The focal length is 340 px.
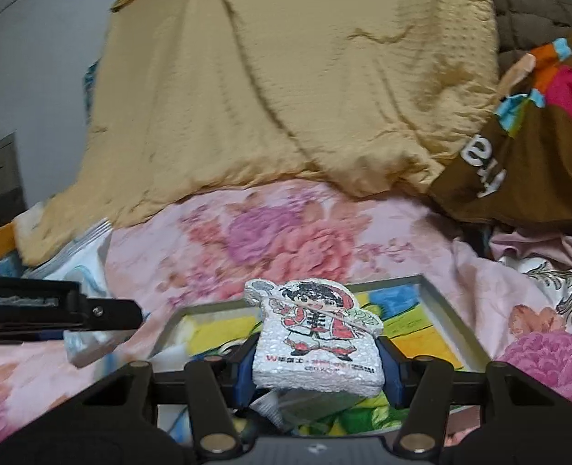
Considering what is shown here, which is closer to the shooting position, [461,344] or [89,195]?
[461,344]

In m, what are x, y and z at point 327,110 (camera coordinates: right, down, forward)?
(0.090, -0.280, 0.745)

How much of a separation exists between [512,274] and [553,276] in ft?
0.229

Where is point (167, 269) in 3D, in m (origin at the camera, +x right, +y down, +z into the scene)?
(-0.197, 0.058, 0.541)

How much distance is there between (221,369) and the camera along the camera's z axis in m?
0.096

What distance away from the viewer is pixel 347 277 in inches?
20.21

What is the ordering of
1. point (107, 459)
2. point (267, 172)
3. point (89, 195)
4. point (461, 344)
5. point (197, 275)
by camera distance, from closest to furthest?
point (107, 459)
point (461, 344)
point (197, 275)
point (267, 172)
point (89, 195)

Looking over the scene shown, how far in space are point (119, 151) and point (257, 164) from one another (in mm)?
490

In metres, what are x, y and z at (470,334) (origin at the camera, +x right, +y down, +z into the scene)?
(0.186, 0.102, 0.297)

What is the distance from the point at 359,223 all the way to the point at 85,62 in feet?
4.091

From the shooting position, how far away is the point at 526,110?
406 millimetres

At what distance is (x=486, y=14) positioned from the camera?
496mm

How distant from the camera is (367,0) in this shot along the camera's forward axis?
0.802 metres

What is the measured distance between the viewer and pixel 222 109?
2.599ft

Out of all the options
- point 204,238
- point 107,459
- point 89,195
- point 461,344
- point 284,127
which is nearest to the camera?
point 107,459

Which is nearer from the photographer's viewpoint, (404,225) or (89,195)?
(404,225)

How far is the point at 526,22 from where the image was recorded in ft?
1.521

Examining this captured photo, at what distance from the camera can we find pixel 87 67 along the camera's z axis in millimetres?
1067

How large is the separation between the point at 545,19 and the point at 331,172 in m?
0.586

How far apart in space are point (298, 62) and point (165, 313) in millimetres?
691

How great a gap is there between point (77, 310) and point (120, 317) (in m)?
0.037

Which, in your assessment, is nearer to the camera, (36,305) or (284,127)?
(36,305)

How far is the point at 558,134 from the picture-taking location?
335mm
